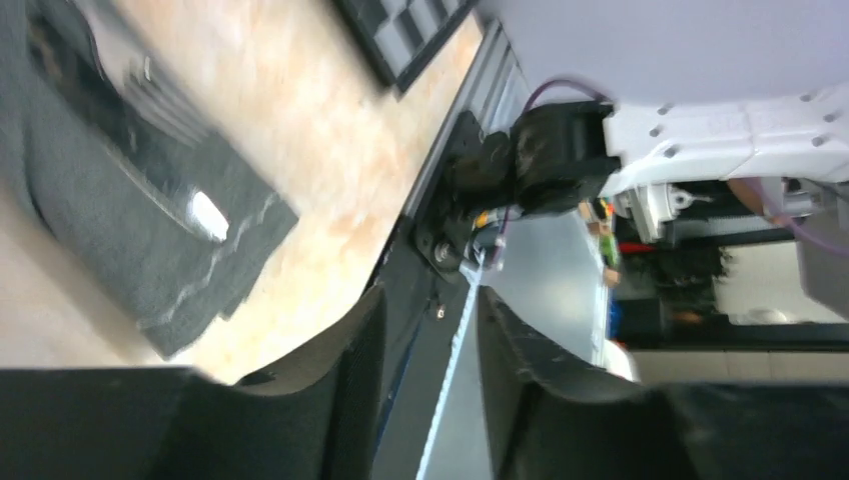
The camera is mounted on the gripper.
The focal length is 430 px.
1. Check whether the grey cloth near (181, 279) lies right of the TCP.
No
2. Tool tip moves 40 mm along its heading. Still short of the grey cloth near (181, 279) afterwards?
No
